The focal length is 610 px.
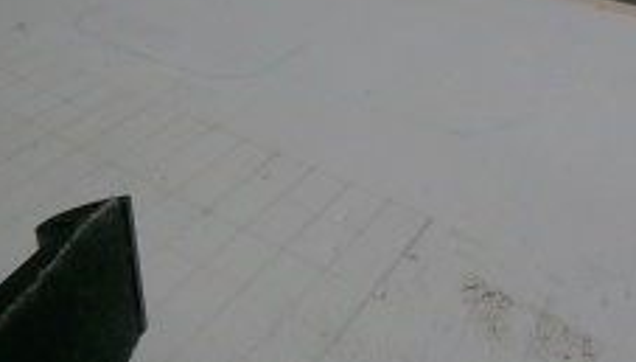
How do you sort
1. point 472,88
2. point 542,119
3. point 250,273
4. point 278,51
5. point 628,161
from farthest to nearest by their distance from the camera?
point 278,51 > point 472,88 > point 542,119 > point 628,161 > point 250,273

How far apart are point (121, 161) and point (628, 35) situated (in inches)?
12.39

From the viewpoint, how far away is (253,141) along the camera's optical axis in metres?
0.288

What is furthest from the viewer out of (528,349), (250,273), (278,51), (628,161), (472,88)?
(278,51)

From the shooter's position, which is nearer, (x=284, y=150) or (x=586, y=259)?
(x=586, y=259)

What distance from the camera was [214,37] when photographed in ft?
1.227

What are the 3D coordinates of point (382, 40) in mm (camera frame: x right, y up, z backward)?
(40, 85, -372)

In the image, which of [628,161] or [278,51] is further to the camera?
[278,51]

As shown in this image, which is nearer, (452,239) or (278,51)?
(452,239)

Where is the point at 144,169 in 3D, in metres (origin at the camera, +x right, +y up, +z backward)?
(-0.076, 0.005, -0.271)

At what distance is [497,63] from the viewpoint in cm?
34.9

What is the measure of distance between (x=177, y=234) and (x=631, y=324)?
16.8 cm

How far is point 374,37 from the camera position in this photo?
0.375 m

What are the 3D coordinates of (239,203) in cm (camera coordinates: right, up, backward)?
(-3.2, -0.9, -25.3)

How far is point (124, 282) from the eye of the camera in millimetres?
93

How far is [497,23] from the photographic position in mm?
392

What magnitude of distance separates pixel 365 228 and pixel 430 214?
0.092 feet

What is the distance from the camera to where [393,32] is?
382 mm

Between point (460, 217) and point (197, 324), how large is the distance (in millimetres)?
112

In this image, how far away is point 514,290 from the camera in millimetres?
216

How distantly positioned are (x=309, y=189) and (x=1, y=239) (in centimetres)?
12.2

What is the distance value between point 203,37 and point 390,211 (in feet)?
0.616

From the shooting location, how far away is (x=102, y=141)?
28.8cm
